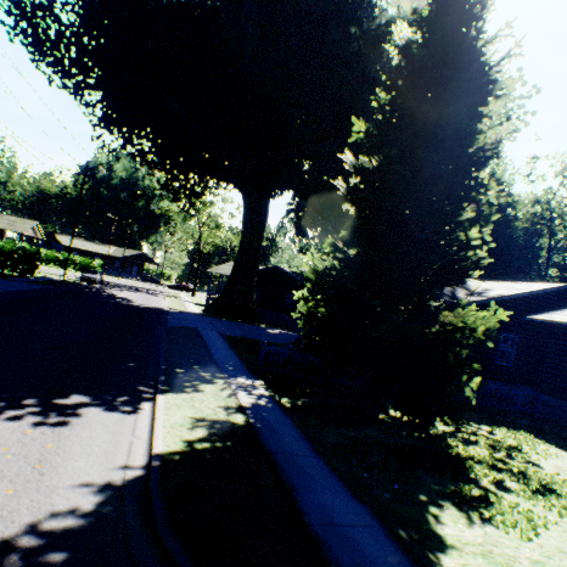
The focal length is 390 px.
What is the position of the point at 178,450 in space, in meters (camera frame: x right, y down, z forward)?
(-1.81, 2.88, 6.53)

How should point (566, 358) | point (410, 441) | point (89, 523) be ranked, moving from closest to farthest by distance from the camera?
1. point (89, 523)
2. point (410, 441)
3. point (566, 358)

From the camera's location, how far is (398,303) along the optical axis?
1128 centimetres

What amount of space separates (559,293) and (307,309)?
16.4 metres

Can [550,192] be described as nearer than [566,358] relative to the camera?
No

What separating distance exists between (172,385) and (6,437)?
465cm

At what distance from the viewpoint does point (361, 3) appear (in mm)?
27394

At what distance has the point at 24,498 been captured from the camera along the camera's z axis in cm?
459

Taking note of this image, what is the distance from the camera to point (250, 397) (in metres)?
10.8

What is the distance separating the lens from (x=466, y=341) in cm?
1043

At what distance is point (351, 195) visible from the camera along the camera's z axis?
1186cm

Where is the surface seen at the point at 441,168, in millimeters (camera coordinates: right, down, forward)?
(4414, -3202, 11175)

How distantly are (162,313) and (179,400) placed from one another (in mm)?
20877

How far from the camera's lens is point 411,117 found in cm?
1033

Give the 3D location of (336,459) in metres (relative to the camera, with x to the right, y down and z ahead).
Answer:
(1.09, 3.66, 7.97)

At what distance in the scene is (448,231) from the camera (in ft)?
33.3

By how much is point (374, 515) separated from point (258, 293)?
43206mm

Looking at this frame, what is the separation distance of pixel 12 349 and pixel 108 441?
21.1 feet

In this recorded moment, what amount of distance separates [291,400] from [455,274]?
6000 millimetres

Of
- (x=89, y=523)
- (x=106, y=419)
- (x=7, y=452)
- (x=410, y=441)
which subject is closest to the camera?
(x=89, y=523)

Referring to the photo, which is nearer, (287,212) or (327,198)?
(327,198)

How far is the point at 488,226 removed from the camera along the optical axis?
34.6 ft

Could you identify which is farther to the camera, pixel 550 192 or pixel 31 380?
pixel 550 192
